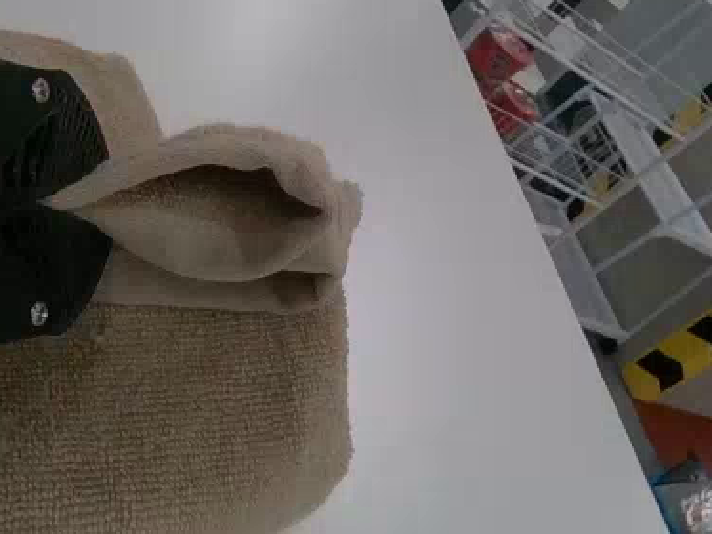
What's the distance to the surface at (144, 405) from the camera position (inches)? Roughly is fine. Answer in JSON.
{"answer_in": 9}
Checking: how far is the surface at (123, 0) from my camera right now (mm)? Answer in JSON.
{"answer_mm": 416}
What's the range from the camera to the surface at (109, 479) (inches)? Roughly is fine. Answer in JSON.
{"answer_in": 9}
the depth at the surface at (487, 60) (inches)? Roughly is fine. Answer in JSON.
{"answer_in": 63}
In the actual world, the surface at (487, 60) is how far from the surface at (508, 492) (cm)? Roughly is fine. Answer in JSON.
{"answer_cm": 136}
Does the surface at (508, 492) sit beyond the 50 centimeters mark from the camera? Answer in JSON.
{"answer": false}
